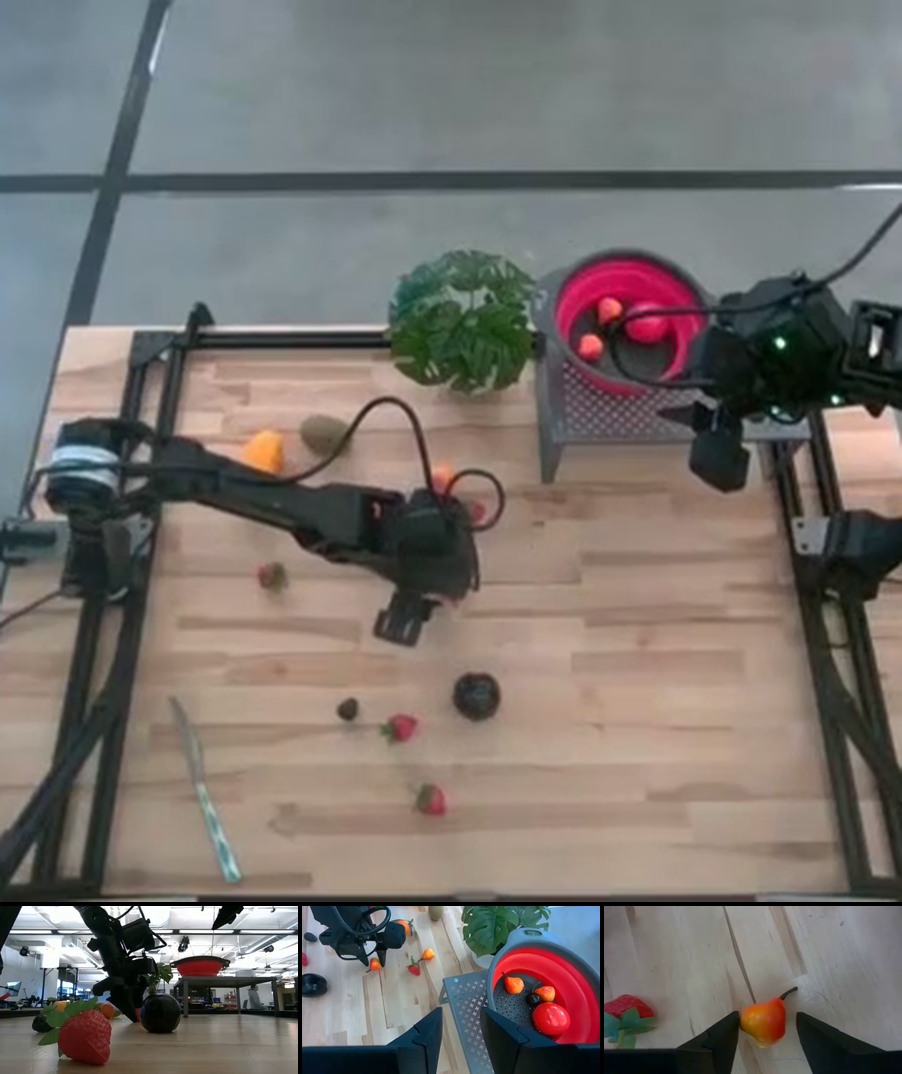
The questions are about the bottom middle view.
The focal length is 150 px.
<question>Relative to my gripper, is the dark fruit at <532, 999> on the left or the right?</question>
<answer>right</answer>
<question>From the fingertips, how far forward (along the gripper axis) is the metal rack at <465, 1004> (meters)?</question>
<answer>0.153</answer>
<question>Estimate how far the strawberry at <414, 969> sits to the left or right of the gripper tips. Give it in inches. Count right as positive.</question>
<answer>-4.3</answer>
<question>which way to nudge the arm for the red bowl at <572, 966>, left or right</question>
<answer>right</answer>
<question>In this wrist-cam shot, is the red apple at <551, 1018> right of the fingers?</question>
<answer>Yes.</answer>
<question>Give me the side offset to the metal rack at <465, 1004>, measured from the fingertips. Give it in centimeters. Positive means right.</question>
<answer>+1.6</answer>
